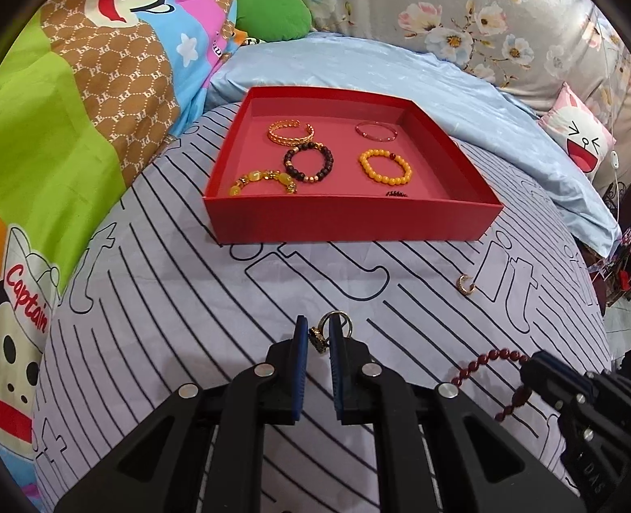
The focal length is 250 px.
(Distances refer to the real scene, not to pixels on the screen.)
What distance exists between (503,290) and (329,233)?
17.2 centimetres

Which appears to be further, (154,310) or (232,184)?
(232,184)

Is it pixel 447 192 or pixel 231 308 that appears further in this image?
pixel 447 192

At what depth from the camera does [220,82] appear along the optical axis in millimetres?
339

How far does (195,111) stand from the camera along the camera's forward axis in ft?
1.087

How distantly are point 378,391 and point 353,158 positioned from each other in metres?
0.253

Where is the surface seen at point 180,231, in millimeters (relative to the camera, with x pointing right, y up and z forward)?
(-114, 21, 188)

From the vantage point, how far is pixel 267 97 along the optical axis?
0.962 feet

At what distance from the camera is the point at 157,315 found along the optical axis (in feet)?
0.480

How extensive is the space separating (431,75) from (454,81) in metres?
0.130

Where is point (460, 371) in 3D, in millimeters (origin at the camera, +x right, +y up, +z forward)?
(103, -82, 143)

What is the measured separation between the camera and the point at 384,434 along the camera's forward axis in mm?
49

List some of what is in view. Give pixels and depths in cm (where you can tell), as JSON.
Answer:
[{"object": "red tray", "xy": [350, 225], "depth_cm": 17.9}, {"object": "gold ring", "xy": [466, 285]}, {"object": "striped bedsheet", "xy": [196, 286], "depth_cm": 16.3}, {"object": "small ring", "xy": [338, 320]}]

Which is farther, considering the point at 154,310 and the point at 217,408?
the point at 154,310

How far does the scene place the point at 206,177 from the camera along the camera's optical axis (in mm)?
228

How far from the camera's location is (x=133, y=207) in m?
0.197

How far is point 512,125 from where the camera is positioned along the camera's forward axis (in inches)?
17.71

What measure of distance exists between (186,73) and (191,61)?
2.9 cm
